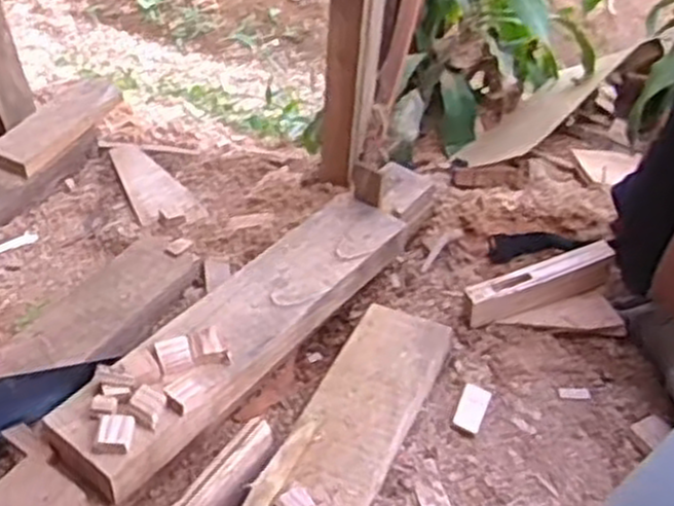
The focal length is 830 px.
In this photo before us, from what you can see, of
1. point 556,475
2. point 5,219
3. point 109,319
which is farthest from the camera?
point 5,219

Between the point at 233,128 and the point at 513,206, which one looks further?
the point at 233,128

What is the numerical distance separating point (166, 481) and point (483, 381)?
43.0cm

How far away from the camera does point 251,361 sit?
100.6 cm

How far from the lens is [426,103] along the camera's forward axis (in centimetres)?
175.4

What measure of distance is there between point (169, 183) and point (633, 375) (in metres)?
0.83

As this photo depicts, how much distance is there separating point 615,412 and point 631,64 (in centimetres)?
89.5

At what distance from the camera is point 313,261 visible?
113.7cm

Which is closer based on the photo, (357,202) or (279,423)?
(279,423)

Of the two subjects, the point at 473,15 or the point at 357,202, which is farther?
the point at 473,15

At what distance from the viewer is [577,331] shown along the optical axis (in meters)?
1.15

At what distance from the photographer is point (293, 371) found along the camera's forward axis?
44.42 inches

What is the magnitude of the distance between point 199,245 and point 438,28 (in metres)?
0.80

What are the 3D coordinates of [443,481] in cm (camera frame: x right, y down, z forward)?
(12.7, 27.3, 99.0)

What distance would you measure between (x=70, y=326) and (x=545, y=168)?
93.9 centimetres

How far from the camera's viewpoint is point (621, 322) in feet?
3.75

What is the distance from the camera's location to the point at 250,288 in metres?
1.09

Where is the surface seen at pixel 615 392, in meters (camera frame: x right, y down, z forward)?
(0.361, 0.181, 1.089)

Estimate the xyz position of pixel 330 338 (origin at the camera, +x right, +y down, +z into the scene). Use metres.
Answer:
(-0.010, 0.124, 1.189)

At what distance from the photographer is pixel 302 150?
2104mm

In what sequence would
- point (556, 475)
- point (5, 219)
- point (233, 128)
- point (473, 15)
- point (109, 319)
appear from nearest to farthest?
point (556, 475) → point (109, 319) → point (5, 219) → point (473, 15) → point (233, 128)

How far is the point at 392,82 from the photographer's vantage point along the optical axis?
4.779ft

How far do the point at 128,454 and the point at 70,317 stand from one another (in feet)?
1.08
